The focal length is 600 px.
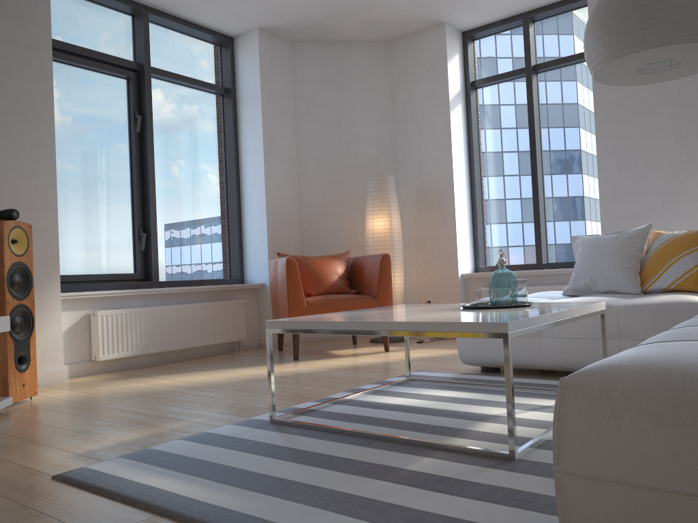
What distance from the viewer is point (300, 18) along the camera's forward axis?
5.51m

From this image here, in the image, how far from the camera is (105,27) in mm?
4947

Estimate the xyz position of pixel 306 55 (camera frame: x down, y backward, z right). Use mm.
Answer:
(-2060, -6039, -426)

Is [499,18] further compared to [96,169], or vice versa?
[499,18]

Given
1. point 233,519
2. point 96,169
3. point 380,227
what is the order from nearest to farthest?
1. point 233,519
2. point 96,169
3. point 380,227

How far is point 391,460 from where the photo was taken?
1956mm

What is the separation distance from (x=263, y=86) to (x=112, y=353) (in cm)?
281

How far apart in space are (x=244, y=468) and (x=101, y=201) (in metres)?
3.53

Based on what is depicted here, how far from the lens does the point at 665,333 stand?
5.27 ft

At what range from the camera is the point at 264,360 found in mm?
4697

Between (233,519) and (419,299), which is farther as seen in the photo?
(419,299)

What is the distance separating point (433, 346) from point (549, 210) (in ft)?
5.67

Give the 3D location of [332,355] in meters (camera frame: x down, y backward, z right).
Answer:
(0.75, -4.83, -0.13)

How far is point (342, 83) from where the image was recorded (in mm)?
6073

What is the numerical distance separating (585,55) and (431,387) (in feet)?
5.80

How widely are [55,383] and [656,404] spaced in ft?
12.8

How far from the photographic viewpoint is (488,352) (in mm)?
3517

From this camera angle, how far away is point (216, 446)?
2.23 m

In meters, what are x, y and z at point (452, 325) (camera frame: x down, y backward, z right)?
(0.22, -2.02, 0.35)

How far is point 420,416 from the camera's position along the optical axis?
2.54 m

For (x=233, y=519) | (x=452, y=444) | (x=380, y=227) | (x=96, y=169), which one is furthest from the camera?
(x=380, y=227)

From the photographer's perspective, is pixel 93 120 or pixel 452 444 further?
pixel 93 120

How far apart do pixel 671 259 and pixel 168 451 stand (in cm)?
291
